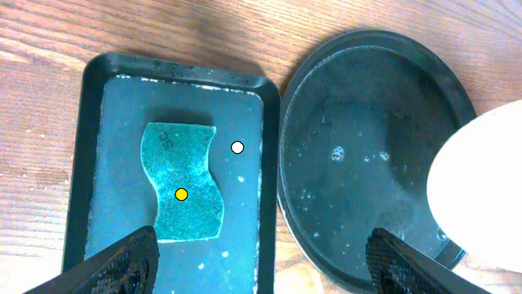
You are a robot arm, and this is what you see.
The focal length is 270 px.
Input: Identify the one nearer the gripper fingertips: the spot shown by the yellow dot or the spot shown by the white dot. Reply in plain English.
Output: The spot shown by the yellow dot is nearer.
